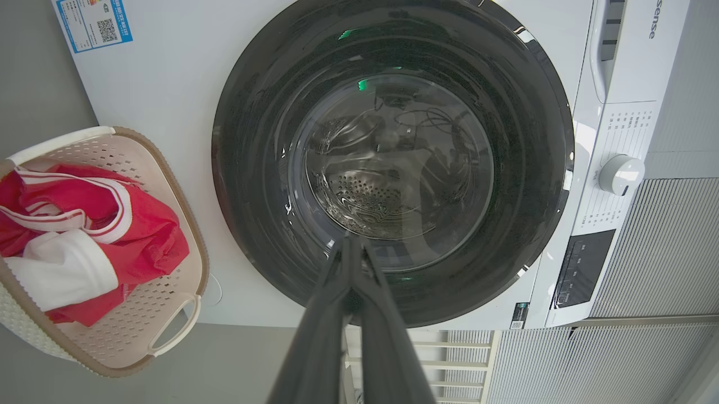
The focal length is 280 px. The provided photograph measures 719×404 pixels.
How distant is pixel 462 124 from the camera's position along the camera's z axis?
1.102ft

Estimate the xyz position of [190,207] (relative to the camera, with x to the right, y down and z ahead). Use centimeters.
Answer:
(-26.3, 1.8, 42.1)

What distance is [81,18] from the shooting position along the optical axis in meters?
0.32

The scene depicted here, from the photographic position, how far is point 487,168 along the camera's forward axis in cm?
34.7

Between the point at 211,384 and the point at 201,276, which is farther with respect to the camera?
the point at 211,384

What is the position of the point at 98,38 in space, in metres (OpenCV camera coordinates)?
(-0.336, -0.202, 0.330)

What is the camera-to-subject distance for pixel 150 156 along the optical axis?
0.36 meters

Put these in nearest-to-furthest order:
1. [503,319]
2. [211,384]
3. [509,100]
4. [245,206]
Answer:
[509,100], [245,206], [503,319], [211,384]

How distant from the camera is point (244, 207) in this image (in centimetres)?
37.1

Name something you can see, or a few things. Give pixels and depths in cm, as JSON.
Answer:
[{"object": "white dial", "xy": [620, 174], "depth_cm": 32.3}]

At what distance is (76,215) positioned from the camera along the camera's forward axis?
28.3 cm

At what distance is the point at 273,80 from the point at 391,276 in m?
0.31

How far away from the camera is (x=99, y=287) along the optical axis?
0.27 m

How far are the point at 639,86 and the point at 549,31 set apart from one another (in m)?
0.13

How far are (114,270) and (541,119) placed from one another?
47.4 cm

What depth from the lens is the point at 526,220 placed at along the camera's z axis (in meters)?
0.33

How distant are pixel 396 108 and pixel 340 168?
11.2 cm

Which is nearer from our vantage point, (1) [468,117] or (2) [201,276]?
(1) [468,117]
